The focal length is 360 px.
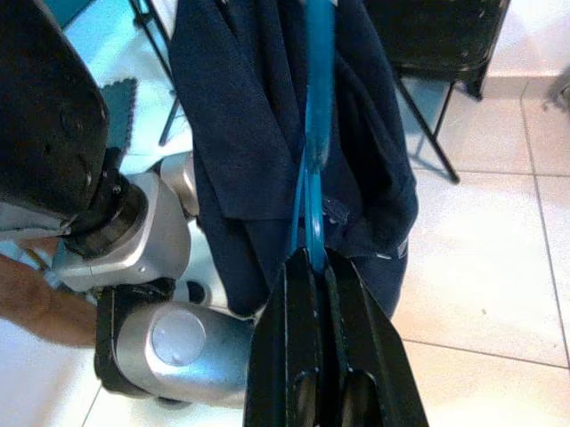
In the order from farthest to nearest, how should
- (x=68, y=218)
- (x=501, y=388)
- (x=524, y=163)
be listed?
1. (x=524, y=163)
2. (x=501, y=388)
3. (x=68, y=218)

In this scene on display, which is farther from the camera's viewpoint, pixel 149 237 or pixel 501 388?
pixel 501 388

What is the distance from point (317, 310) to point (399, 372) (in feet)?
0.06

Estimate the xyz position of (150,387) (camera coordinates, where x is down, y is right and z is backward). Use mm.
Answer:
(145, -106, -289)

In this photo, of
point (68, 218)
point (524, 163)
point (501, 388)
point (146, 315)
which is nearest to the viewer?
point (68, 218)

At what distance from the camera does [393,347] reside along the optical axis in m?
0.07

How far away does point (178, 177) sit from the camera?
344 mm

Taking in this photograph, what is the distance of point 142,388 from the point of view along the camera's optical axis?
298 millimetres

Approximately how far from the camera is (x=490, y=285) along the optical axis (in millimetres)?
920

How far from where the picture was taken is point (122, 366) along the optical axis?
0.29 meters

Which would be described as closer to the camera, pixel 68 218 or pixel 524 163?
pixel 68 218

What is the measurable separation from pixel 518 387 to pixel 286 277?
3.164ft

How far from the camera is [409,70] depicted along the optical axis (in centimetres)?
91.0

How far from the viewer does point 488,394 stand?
31.37 inches

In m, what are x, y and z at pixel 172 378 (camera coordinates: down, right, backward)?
(0.136, -0.088, -0.286)

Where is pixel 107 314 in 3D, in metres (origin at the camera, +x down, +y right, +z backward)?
(0.089, -0.147, -0.300)

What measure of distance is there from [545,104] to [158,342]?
142.6 cm

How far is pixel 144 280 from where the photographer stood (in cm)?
30.5

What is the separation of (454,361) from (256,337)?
93.8 cm

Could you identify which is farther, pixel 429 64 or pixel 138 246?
pixel 429 64

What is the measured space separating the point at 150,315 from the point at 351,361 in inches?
10.28

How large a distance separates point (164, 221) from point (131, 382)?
136mm

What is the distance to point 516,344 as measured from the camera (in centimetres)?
83.8
